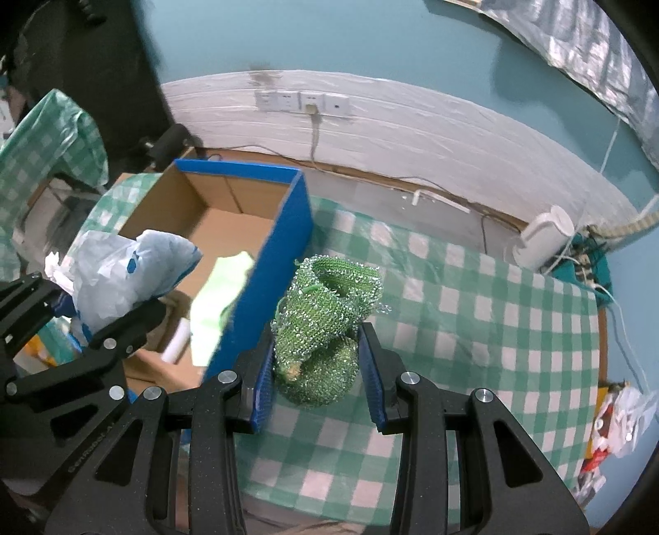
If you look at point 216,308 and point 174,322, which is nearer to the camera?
point 216,308

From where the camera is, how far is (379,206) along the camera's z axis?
86.8 centimetres

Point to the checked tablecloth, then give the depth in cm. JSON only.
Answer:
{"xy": [473, 329], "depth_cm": 30.5}

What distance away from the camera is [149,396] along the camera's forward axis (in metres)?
0.06

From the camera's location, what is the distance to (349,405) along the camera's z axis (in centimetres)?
26.4

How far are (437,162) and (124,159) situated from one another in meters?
1.22

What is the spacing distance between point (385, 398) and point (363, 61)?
78.0 cm

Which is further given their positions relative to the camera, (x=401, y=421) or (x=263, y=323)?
(x=263, y=323)

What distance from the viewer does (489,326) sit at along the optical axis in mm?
304

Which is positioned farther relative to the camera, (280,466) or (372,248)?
(372,248)

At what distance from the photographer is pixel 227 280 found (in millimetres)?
326

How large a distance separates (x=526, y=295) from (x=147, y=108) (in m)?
1.36

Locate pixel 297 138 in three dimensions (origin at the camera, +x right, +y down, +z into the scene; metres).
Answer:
(-0.079, -0.481, 0.873)

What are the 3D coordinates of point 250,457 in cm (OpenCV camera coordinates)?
(-7.8, 21.9, 22.4)

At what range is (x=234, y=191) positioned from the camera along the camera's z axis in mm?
345

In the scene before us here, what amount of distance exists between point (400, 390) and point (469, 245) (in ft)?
2.89

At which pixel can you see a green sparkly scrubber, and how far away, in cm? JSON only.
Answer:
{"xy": [325, 325], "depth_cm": 9.5}

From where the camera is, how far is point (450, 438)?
22.5 centimetres

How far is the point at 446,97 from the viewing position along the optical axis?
53.9cm
